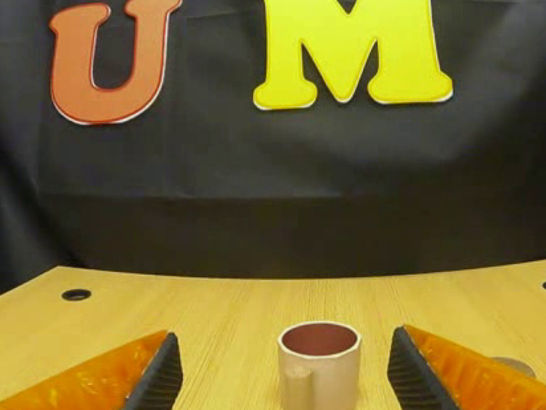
In this image, which is closer: the beige ceramic cup at pixel [320, 372] or the point at [214, 113]? Answer in a sentence.
Answer: I'd say the beige ceramic cup at pixel [320, 372].
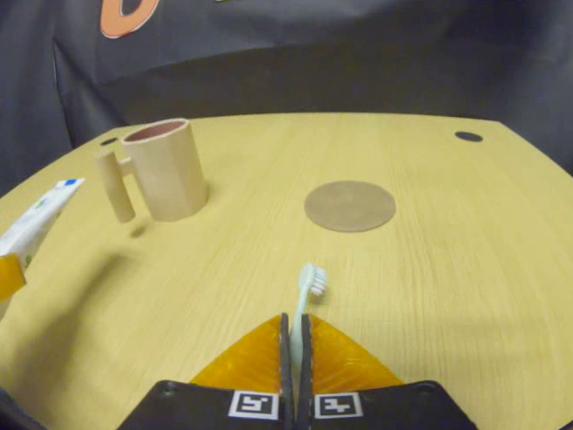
In this image, which is closer: the point at [271, 305] or the cup at pixel [166, 167]? Answer in a sentence.
Answer: I'd say the point at [271, 305].
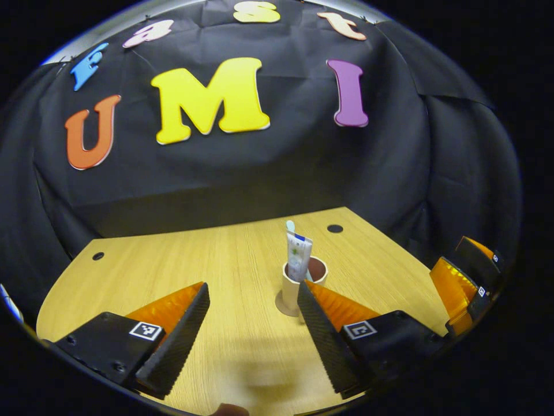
In this image, which is closer: the coaster at pixel [282, 307] or the point at [198, 203]? Answer in a sentence.
Answer: I'd say the coaster at pixel [282, 307].
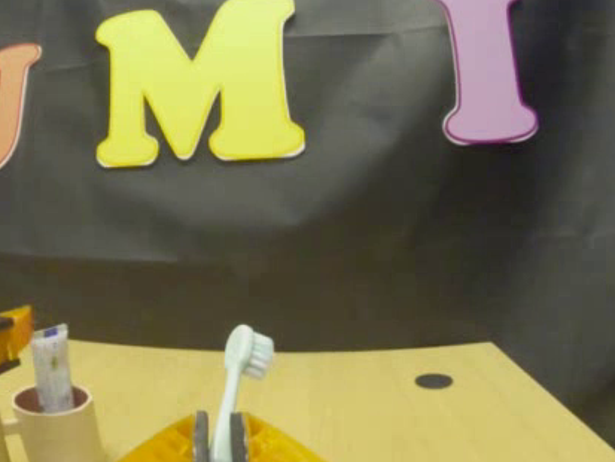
In this image, which is closer: the point at [166, 446] or the point at [356, 81]? Answer in a sentence.
Answer: I'd say the point at [166, 446].
